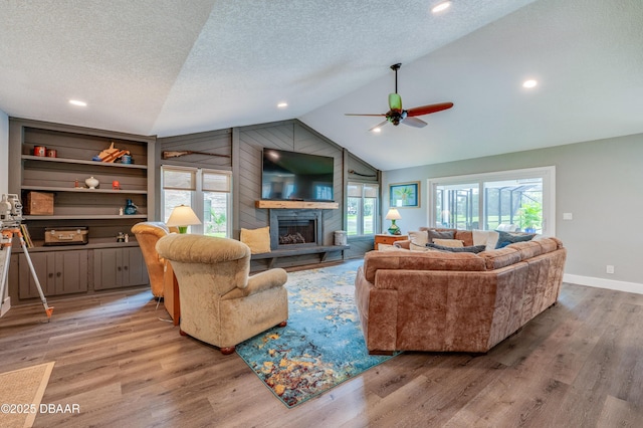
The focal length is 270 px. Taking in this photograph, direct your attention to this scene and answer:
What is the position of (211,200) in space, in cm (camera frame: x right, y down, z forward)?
(-207, -25, 510)

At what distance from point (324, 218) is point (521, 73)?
4.36m

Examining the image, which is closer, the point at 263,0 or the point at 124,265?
the point at 263,0

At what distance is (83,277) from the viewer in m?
3.72

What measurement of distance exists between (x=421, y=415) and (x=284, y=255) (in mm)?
4093

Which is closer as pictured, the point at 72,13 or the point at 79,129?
the point at 72,13

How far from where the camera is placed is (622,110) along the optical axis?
3.68 m

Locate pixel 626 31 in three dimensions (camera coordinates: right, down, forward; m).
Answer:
(2.88, -1.72, 2.56)

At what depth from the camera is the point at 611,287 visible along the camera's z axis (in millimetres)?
4277

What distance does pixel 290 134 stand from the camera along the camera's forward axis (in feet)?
19.7

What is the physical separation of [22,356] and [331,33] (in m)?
3.79

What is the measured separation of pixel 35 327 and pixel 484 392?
4.20 m

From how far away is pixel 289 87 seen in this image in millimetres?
3596

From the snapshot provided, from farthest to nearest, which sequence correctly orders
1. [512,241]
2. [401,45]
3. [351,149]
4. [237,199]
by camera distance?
[351,149] → [237,199] → [512,241] → [401,45]

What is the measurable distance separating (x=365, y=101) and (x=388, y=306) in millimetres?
3688

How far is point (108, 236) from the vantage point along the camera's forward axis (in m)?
4.15

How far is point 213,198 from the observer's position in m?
5.12

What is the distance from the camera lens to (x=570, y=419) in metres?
1.61

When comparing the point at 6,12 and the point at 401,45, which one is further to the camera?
the point at 401,45

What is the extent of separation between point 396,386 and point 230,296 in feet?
4.74

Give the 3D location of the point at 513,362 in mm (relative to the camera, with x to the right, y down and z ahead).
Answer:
(1581, 1218, 2232)

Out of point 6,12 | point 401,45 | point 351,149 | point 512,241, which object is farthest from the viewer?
point 351,149

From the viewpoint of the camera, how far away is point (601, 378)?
2.01 m
